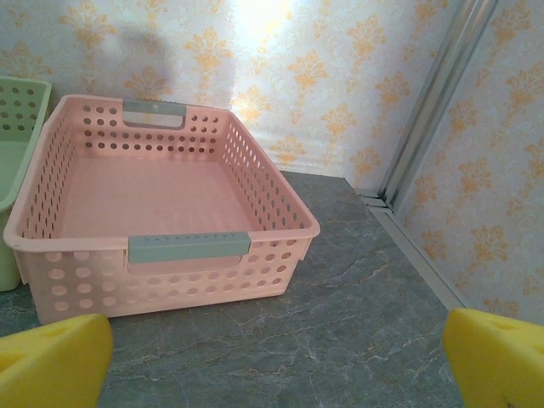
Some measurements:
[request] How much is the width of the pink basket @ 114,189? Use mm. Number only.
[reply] 209
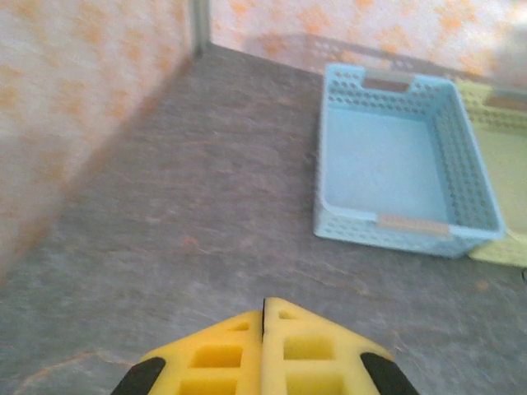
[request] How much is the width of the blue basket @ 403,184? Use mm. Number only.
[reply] 213
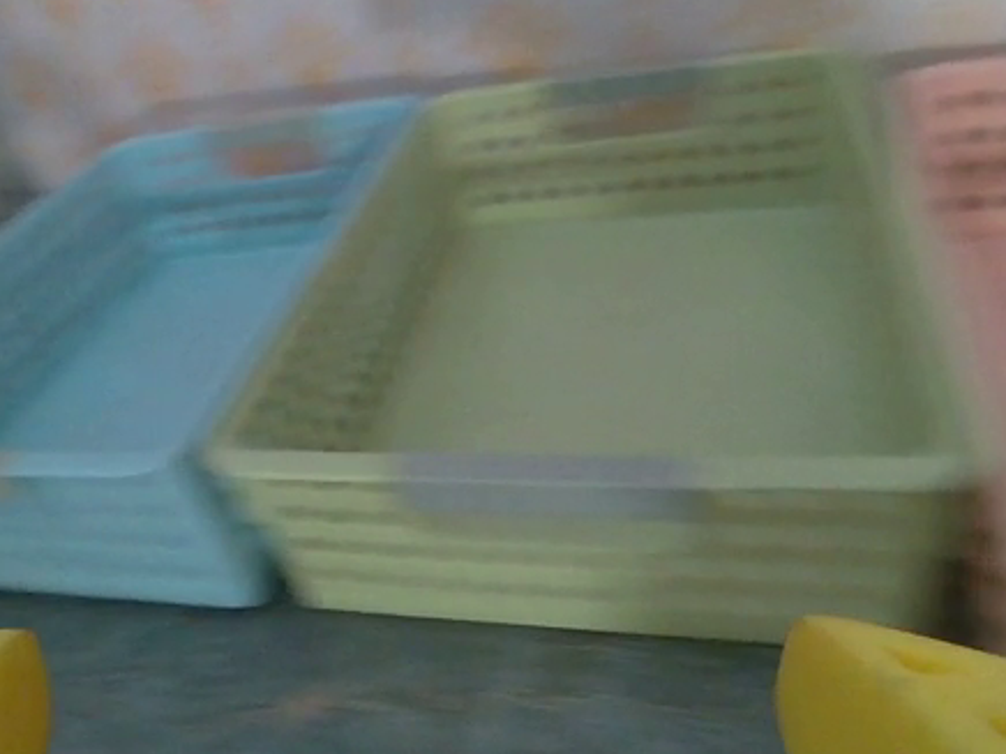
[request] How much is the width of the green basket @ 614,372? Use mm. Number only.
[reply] 209
